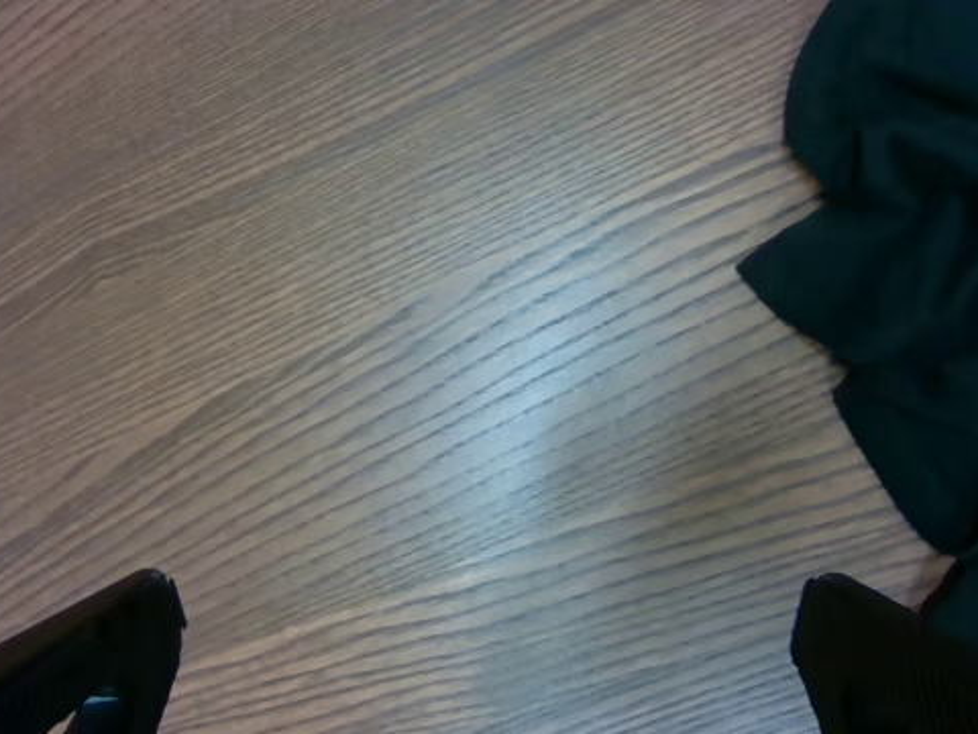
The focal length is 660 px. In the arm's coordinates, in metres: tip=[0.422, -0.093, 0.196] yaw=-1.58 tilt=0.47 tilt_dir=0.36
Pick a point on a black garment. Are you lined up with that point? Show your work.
Black garment: at (956, 274)
Where the gripper would land: (572, 445)
Gap right in the image ≈ 0.143 m
Gap up in the image ≈ 0.070 m
Image right, in the arm's axes = (cos(yaw), sin(yaw)) = (cos(-1.58), sin(-1.58)) = (-0.009, -1.000)
Image up, in the arm's axes = (-sin(yaw), cos(yaw)) = (1.000, -0.009)
Move = gap right * image right + gap up * image up = 0.143 * (-0.009, -1.000) + 0.070 * (1.000, -0.009) = (0.069, -0.144) m
Goal = tip + move = (0.422, -0.093) + (0.069, -0.144) = (0.491, -0.237) m
Length of the move = sqrt(0.069^2 + (-0.144)^2) = 0.160 m
Lined up (within 0.02 m)? 0.160 >= 0.02, so no
